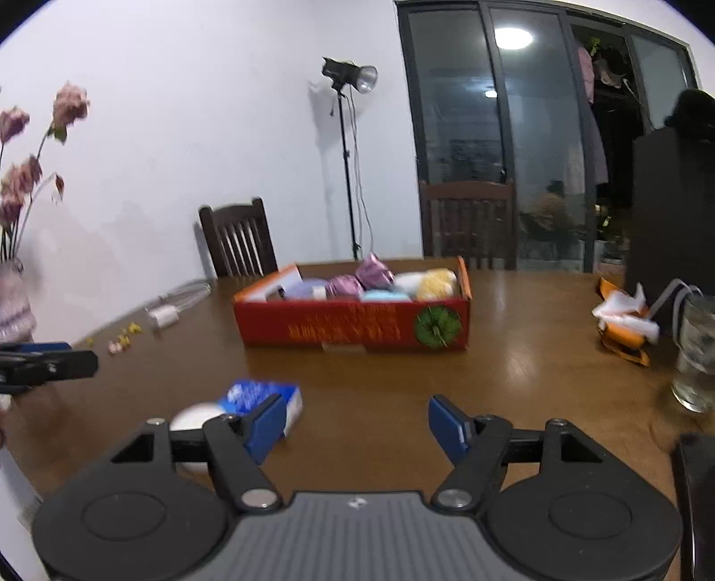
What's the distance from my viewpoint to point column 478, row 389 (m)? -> approx. 0.324 m
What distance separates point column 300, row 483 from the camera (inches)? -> approx. 9.2 in
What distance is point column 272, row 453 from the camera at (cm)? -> approx. 26.8 cm
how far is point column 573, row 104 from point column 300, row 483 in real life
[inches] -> approx. 96.2 in
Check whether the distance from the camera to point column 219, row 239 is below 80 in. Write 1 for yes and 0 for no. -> 1
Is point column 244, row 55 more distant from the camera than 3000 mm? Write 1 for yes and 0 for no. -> 0
